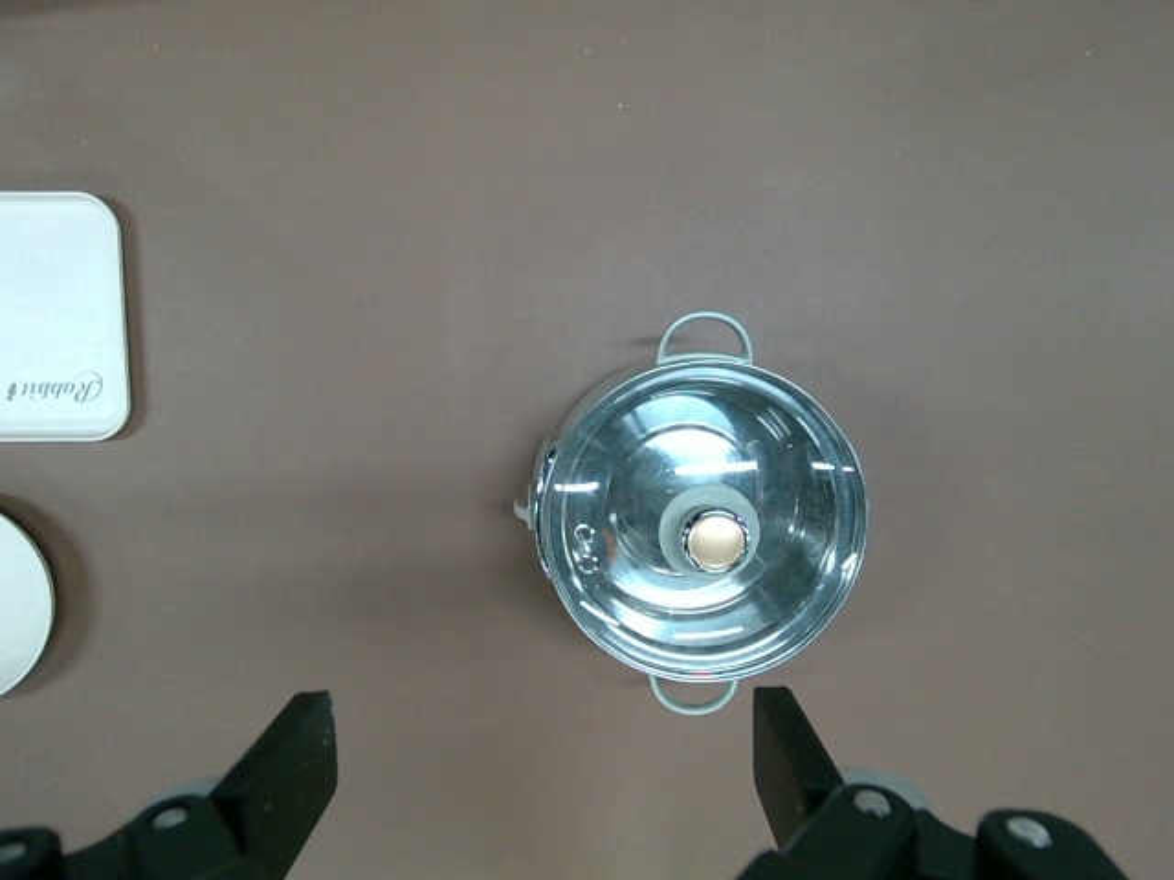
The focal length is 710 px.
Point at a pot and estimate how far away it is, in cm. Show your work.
Position in the image: (694, 508)
Edges: (584, 632), (815, 401)
Apparent size = √((815 − 584)² + (632 − 401)²) = 327 px
Actual size ≈ 24.6 cm
Depth = focal length × actual size ÷ apparent size = 710 × 24.6 ÷ 327 = 53.4 cm
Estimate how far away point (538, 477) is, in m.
0.570
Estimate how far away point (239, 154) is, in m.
0.627
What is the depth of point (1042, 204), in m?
0.634
